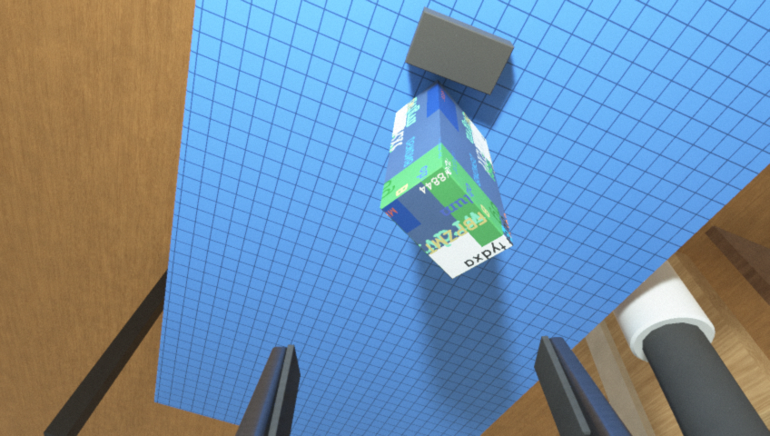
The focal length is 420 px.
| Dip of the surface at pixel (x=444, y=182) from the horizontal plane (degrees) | 0° |
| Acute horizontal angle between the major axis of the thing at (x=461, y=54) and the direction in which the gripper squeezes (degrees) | 21° |
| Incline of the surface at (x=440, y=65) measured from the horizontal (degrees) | 0° |
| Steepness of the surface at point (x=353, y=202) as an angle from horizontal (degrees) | 0° |
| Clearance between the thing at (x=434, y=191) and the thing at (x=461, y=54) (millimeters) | 9 mm |
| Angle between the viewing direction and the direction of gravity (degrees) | 35° |
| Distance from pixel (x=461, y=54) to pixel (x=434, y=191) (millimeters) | 144 mm |
